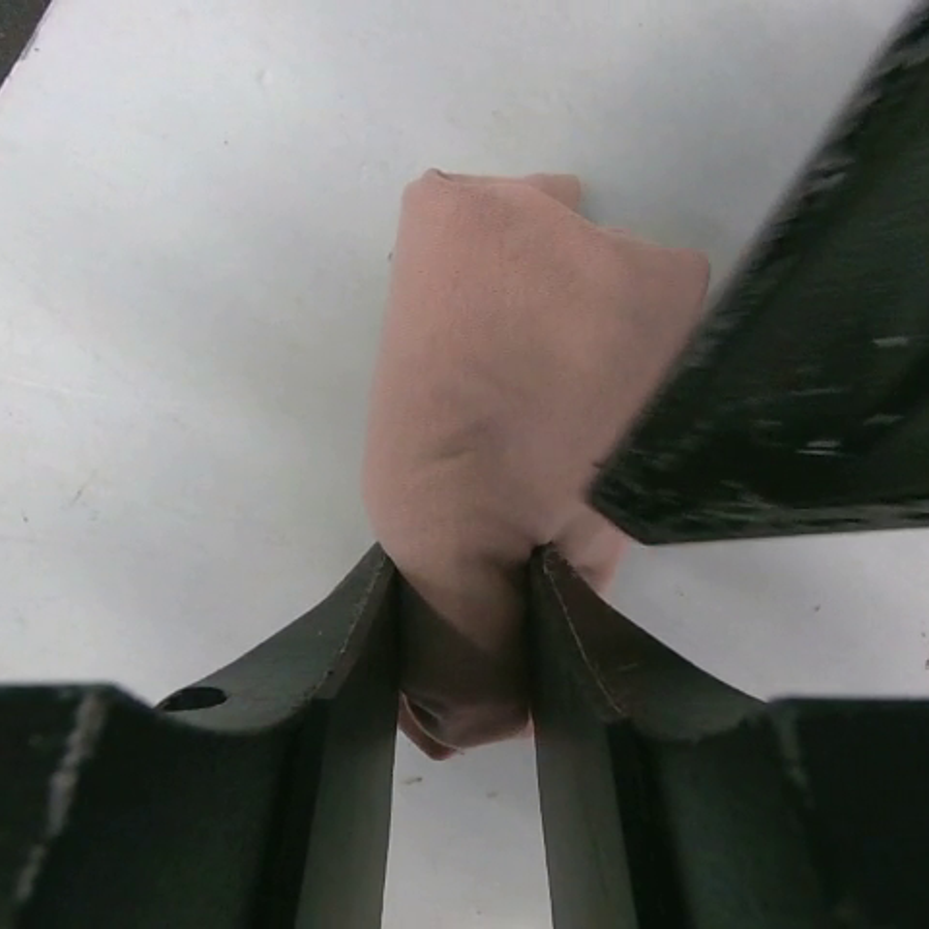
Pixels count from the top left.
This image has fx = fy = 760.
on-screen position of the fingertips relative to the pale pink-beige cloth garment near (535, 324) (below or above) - below
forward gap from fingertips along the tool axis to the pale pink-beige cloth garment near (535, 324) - 0.4 inches
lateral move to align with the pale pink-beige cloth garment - 0.4 inches right
